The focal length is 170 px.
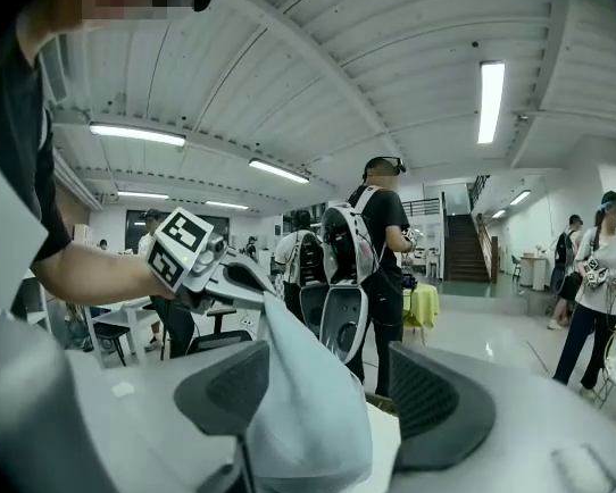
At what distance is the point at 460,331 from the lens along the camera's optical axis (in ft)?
5.43

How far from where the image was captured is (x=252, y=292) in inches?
9.73

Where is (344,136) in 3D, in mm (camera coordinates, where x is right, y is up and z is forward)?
(521, 1672, 2334)

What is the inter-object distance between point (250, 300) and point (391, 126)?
2748 mm

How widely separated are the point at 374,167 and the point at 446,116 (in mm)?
1820

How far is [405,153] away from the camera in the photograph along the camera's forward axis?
2.55 meters

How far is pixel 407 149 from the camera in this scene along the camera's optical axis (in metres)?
2.41

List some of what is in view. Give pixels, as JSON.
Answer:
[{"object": "pillowcase", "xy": [305, 423]}]

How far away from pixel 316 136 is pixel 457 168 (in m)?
2.70

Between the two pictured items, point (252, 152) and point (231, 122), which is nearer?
point (231, 122)

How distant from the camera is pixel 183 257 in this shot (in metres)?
0.19

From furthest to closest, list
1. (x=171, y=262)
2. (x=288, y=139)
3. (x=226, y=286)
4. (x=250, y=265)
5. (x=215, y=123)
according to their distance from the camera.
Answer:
(x=288, y=139)
(x=215, y=123)
(x=250, y=265)
(x=226, y=286)
(x=171, y=262)

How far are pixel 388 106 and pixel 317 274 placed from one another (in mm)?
2139

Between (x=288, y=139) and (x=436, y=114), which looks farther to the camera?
(x=288, y=139)

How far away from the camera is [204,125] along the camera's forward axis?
1.96 m

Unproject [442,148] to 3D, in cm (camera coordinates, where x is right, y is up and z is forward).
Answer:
(218.2, 170.4, 215.4)

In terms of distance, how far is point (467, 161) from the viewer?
2273mm

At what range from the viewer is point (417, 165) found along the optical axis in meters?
2.85
